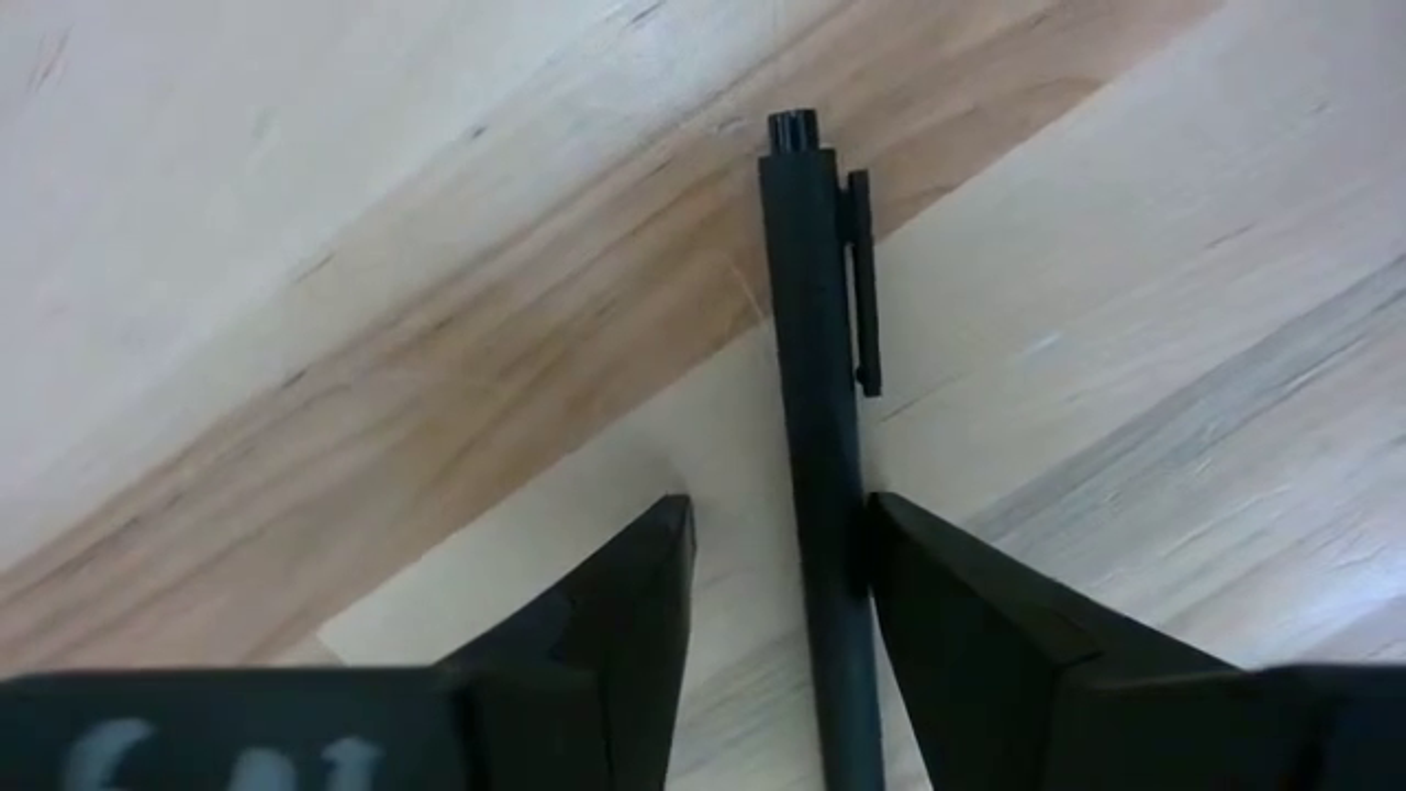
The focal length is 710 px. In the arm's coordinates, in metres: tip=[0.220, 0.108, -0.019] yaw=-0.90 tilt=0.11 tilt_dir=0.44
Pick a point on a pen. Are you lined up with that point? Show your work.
Pen: at (818, 440)
Where the gripper would land: (776, 527)
Error right in the picture ~ 0.004 m
Error up in the picture ~ 0.017 m
Picture right, in the arm's axes = (cos(yaw), sin(yaw)) = (cos(-0.90), sin(-0.90)) = (0.622, -0.783)
Picture up, in the arm's axes = (-sin(yaw), cos(yaw)) = (0.783, 0.622)
Move = error right * picture right + error up * picture up = 0.004 * (0.622, -0.783) + 0.017 * (0.783, 0.622) = (0.016, 0.007) m
Target = tip + move = (0.220, 0.108) + (0.016, 0.007) = (0.236, 0.115) m
Distance to move = sqrt(0.016**2 + 0.007**2) = 0.017 m
Lined up (within 0.02 m)? 0.017 < 0.02, so yes
